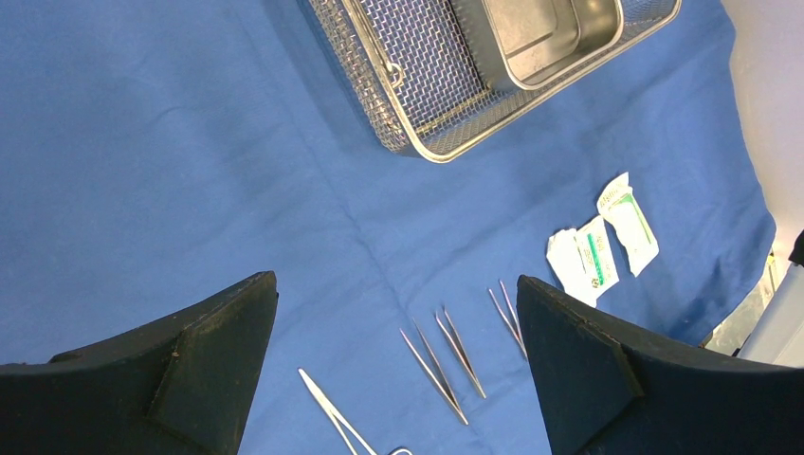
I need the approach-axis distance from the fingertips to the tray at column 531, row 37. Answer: About 32.3 cm along the axis.
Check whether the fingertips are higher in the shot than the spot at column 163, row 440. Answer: Yes.
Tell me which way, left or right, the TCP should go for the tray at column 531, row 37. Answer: Confirmed: right.
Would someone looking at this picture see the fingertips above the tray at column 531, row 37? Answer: No.
